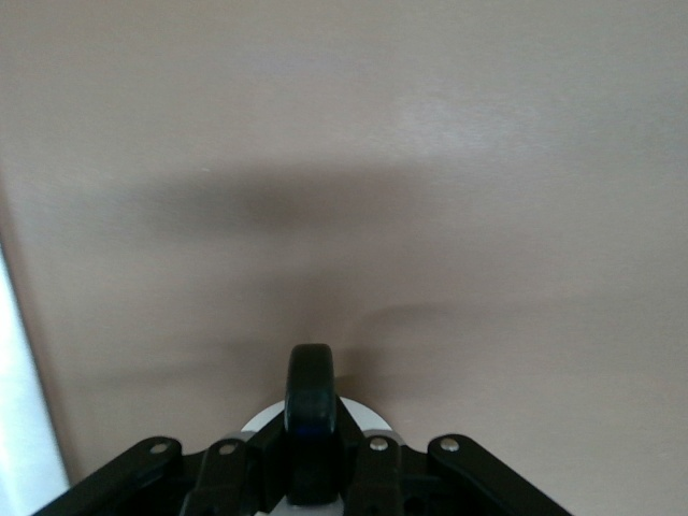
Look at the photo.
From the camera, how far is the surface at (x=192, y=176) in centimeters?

About 18.5 cm.

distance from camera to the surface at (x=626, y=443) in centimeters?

About 19.7 cm.

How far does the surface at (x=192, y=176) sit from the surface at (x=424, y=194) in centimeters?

About 10.3 cm.

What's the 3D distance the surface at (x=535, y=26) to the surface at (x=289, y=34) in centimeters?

About 9.9 cm.

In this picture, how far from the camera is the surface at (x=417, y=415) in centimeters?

About 20.2 cm.

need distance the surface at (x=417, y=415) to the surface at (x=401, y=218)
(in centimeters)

About 9.6 cm.

